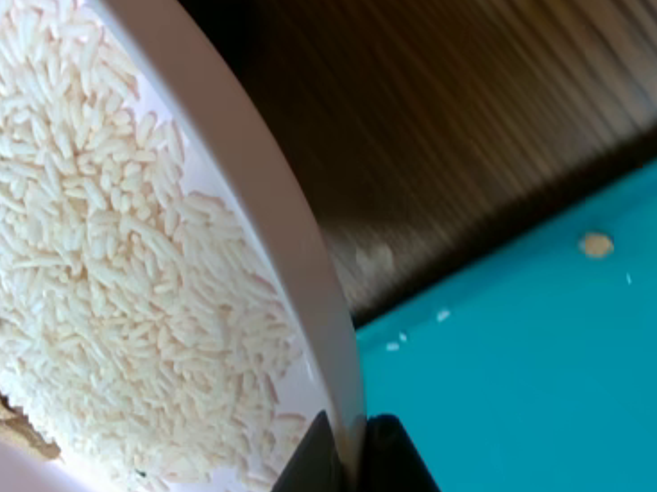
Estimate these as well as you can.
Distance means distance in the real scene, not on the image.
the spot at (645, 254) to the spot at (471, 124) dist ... 7.0 cm
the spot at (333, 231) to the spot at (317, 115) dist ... 4.4 cm
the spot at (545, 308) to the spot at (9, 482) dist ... 17.5 cm
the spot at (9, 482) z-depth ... 16.7 cm
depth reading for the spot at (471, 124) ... 18.8 cm
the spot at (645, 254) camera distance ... 18.2 cm
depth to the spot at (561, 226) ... 18.6 cm
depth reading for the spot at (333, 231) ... 22.2 cm
